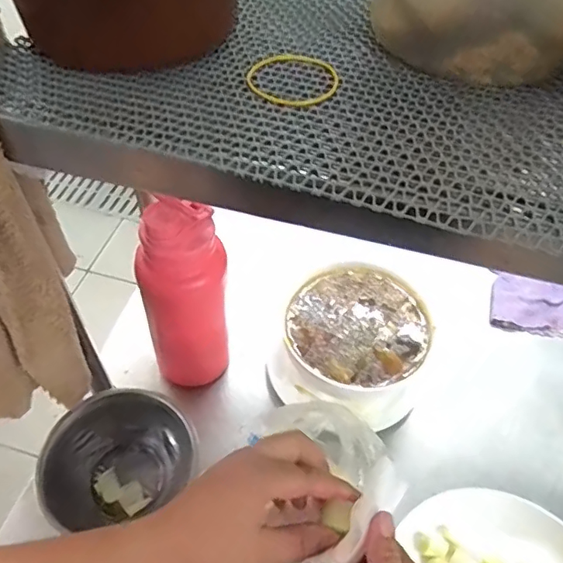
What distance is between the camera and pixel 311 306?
634mm

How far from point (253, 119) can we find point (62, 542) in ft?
0.95

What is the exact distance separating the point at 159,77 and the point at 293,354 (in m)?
0.38

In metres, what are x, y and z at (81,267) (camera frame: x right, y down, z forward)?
(-0.742, -0.053, 1.997)

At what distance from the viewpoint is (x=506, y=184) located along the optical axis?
24.5cm

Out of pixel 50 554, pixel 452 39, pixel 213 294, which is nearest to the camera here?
pixel 452 39

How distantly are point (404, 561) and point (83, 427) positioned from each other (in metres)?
0.37

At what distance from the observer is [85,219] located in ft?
6.80

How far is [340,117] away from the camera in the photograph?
27.7 centimetres

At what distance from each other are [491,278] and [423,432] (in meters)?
0.26

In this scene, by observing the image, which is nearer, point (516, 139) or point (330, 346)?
point (516, 139)

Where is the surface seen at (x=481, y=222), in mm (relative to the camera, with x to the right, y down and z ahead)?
(87, -26, 233)

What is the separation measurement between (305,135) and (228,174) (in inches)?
1.81

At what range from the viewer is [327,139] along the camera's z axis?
0.27 metres

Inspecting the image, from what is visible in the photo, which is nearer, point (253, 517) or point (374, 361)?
point (253, 517)

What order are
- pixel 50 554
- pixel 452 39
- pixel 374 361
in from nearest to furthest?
1. pixel 452 39
2. pixel 50 554
3. pixel 374 361

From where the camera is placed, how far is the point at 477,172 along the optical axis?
249 millimetres

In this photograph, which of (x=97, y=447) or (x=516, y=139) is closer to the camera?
(x=516, y=139)

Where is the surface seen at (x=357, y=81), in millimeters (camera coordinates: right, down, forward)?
(42, -110, 296)

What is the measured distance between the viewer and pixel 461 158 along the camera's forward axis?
10.08 inches

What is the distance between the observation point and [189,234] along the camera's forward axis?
48.1 cm

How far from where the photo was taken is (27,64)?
0.30m

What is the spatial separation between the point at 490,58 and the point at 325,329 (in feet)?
1.26
